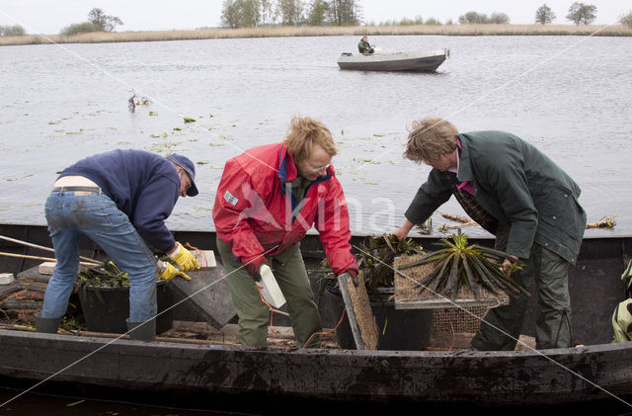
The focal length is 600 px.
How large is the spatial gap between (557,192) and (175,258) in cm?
236

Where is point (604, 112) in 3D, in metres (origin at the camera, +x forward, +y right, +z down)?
(17.14, 8.21, -2.72)

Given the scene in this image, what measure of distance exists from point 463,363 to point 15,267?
4.32 metres

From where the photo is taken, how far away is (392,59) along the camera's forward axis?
86.8 ft

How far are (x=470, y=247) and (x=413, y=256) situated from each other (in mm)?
441

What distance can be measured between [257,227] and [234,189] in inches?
12.5

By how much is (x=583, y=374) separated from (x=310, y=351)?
1.50 meters

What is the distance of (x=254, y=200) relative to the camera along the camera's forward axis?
3.20 m

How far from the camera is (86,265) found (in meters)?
4.68

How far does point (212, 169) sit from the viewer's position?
12.2 meters

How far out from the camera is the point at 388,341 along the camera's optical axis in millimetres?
3836

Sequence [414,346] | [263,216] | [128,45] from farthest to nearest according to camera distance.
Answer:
[128,45] → [414,346] → [263,216]

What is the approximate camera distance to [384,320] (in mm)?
3783

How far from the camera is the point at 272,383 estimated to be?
3.57 meters

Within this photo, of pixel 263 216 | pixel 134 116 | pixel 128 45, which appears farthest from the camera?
pixel 128 45

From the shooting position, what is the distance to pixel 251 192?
3.15 m

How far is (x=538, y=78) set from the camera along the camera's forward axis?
2339cm

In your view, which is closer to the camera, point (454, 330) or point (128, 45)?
point (454, 330)

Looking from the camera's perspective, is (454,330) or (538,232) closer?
(538,232)

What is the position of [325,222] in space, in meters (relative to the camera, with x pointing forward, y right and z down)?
(3.59, 0.06, 0.09)

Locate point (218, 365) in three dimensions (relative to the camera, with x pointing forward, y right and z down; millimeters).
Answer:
(3592, -579, 935)

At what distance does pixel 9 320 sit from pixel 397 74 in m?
23.9

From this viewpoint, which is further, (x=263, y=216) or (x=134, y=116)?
(x=134, y=116)
